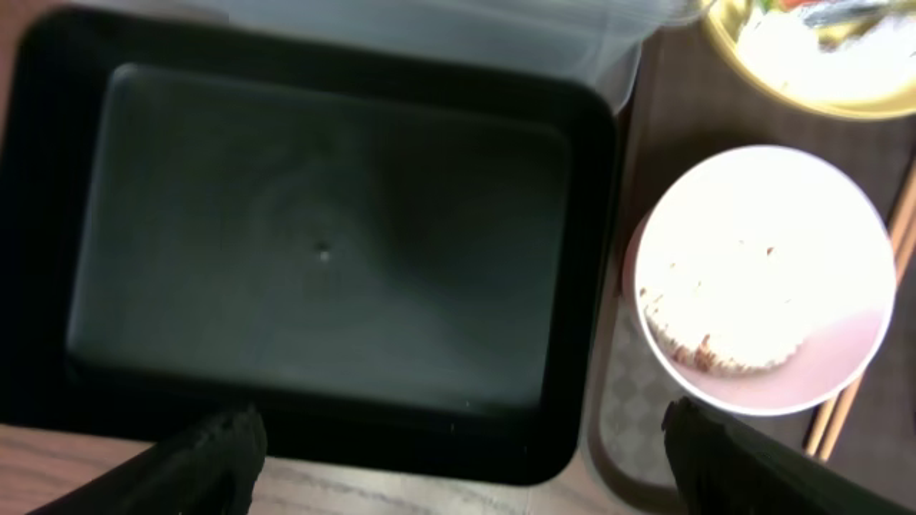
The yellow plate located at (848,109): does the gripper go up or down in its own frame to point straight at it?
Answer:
up
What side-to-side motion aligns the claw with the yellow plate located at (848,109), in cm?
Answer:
20.6 cm to the right
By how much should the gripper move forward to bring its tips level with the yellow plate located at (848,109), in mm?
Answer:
roughly 186 mm
